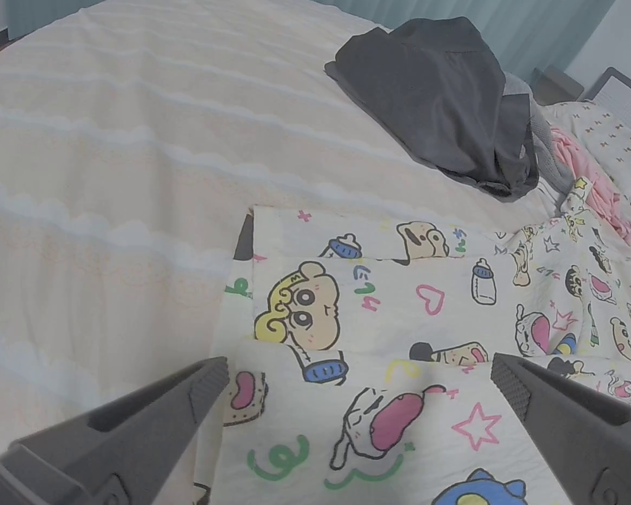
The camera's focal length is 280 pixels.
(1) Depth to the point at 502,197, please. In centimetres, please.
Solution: 28.0 centimetres
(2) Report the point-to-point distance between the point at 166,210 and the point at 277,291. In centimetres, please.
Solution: 8.2 centimetres
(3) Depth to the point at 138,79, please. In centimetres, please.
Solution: 22.5 centimetres
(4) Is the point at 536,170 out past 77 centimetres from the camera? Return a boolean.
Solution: False
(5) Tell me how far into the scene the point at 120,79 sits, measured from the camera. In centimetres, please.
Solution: 21.7 centimetres
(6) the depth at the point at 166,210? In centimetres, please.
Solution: 15.7 centimetres
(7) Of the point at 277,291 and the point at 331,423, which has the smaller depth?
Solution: The point at 331,423
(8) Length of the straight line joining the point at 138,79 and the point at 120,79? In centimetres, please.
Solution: 1.8 centimetres
